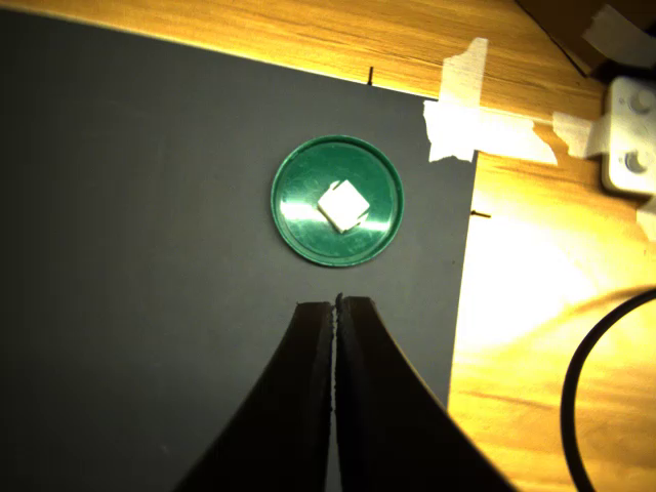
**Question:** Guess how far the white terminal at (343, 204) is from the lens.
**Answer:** Looks like 31.3 cm.

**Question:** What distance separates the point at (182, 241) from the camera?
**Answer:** Close to 31.4 cm.

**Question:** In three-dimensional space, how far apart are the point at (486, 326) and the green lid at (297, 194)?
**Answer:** Just about 11.8 cm.

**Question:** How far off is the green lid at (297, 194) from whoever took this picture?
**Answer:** 31.7 cm, roughly.

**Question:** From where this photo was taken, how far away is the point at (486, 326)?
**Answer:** Approximately 32.1 cm.

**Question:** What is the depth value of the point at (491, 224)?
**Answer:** Somewhere near 32.9 cm.

